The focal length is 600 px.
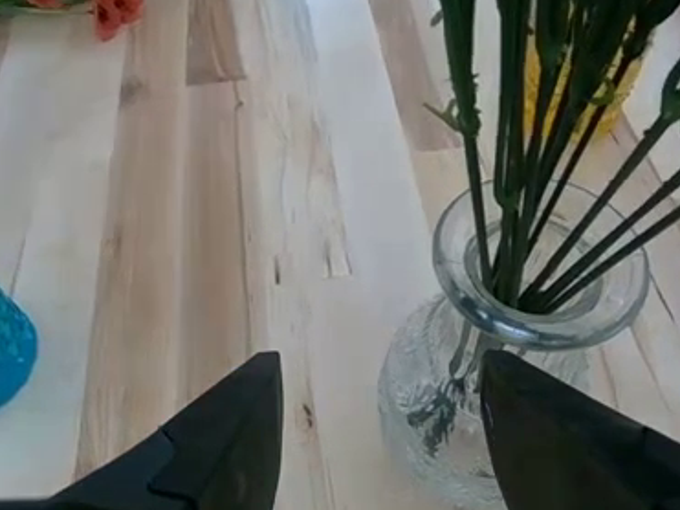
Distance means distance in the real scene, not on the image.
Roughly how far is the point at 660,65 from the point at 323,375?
29.8 centimetres

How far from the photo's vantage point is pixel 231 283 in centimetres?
30.2

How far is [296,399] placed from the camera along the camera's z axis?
265 millimetres

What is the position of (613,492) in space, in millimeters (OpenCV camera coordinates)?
(30, 26, 65)

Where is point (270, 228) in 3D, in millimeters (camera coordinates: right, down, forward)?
(-37, -14, 322)

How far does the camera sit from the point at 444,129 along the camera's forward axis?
1.182 feet

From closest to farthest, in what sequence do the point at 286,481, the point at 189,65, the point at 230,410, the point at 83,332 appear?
the point at 230,410, the point at 286,481, the point at 83,332, the point at 189,65

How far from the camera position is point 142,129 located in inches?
14.66

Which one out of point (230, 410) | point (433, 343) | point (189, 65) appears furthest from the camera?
point (189, 65)

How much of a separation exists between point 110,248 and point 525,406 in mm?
279

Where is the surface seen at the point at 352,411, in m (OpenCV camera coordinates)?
(0.006, 0.069, 0.260)

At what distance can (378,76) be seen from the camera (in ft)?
1.284

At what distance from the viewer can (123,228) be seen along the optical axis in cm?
32.7

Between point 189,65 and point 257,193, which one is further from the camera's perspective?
point 189,65

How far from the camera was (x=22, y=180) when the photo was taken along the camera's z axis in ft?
1.154

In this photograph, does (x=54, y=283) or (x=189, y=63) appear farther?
(x=189, y=63)

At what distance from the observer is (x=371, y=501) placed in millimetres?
238

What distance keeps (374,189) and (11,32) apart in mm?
311

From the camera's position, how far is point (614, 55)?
11.3cm

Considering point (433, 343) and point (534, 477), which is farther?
point (433, 343)

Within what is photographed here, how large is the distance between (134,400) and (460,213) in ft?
0.603
